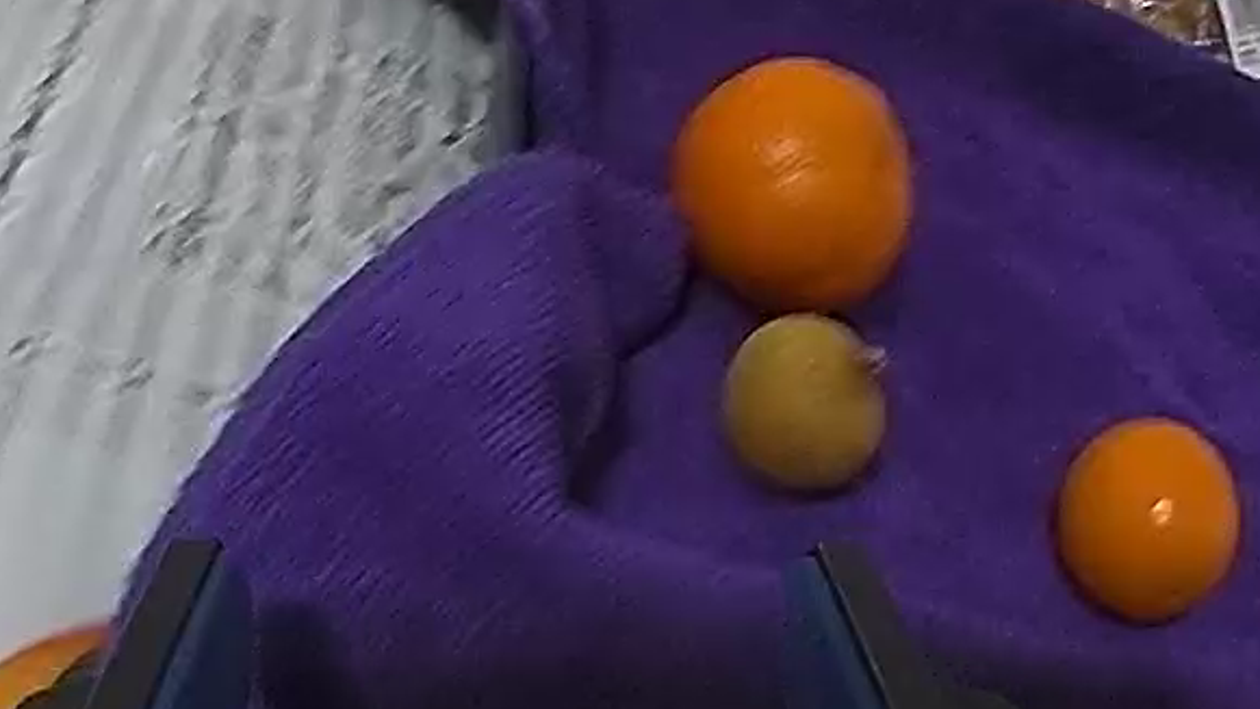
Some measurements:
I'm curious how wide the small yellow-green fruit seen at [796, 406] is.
About 2.4 cm
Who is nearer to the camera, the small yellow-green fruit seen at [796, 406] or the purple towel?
The purple towel
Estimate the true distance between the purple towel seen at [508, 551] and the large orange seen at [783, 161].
About 9.7 cm
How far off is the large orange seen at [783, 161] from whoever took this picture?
About 20.9 cm
